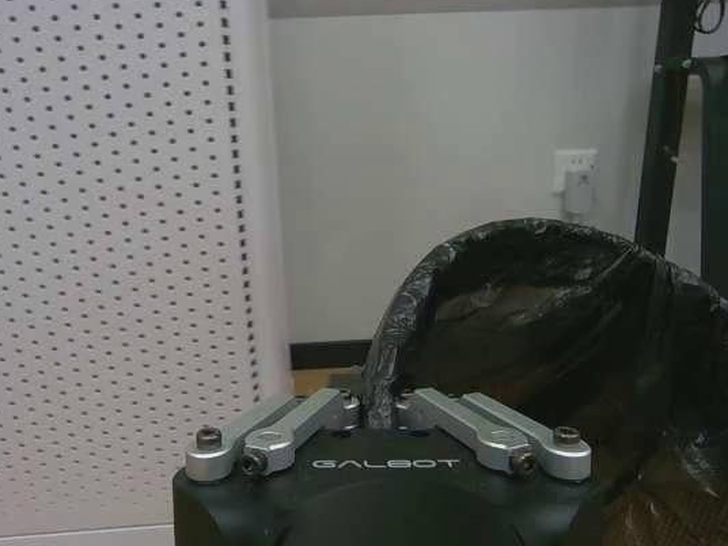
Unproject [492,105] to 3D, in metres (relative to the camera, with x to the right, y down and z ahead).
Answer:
(0.242, -0.317, 1.014)

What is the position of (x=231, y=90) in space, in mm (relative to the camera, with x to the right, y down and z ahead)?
(-119, -163, 470)

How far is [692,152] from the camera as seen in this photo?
1082 mm

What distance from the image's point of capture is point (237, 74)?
465mm

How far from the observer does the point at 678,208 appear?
111.4cm

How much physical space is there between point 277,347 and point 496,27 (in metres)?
0.745

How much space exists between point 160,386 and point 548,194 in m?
0.835

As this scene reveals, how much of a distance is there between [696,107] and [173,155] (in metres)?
1.028

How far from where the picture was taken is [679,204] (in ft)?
3.642

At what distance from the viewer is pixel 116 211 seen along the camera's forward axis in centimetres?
47.5

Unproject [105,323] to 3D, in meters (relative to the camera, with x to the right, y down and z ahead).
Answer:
(-0.249, 0.049, 0.505)

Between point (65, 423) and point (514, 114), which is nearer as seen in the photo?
point (65, 423)

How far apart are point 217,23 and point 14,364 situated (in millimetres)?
376

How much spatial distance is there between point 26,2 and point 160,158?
0.527 feet

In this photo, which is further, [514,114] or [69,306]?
[514,114]

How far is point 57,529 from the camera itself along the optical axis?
0.564 meters

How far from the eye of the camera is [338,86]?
3.204 ft

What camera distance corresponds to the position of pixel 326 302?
1.103 metres

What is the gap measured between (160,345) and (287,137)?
1.904 ft

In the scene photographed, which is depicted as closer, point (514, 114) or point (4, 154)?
point (4, 154)

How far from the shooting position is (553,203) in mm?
1084

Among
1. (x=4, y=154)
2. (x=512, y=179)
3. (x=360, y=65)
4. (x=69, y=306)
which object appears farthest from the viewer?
(x=512, y=179)

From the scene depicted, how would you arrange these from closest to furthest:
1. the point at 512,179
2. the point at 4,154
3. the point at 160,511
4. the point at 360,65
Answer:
the point at 4,154 → the point at 160,511 → the point at 360,65 → the point at 512,179
